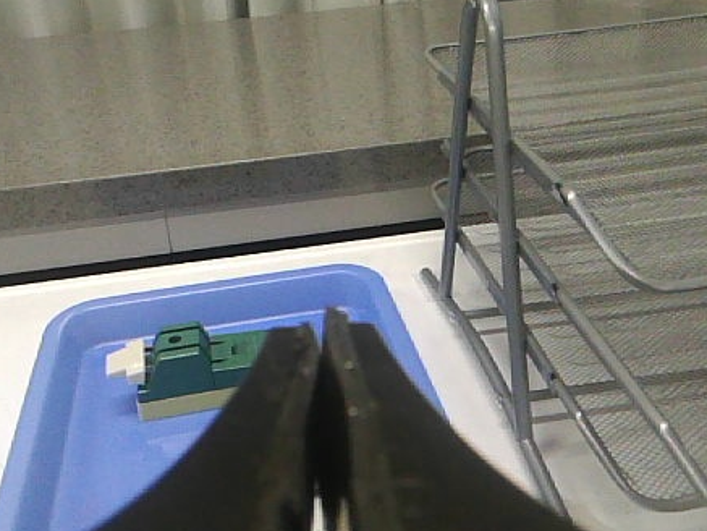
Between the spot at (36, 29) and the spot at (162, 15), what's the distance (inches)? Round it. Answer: Around 7 in, point to point.
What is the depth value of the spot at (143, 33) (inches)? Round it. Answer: The camera is 45 in from the spot at (143, 33).
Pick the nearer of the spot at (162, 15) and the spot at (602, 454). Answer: It's the spot at (602, 454).
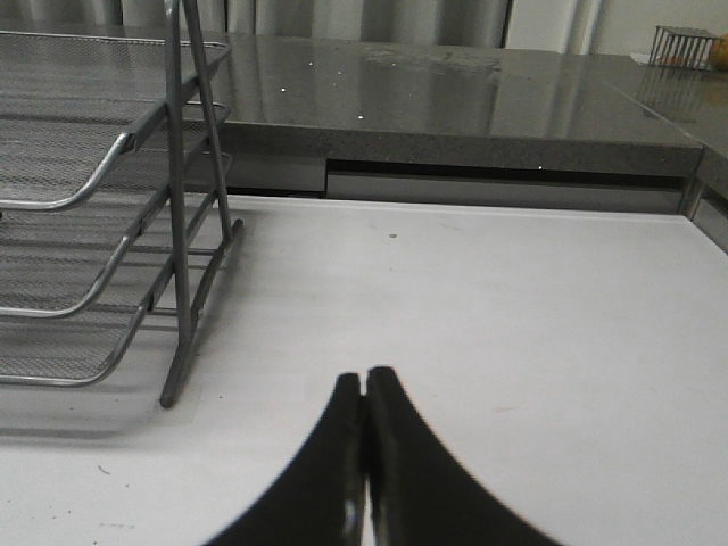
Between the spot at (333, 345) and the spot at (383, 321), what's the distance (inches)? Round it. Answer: Around 2 in, point to point.
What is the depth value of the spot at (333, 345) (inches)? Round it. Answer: The camera is 19 in from the spot at (333, 345).
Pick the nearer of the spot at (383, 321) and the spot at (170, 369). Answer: It's the spot at (170, 369).
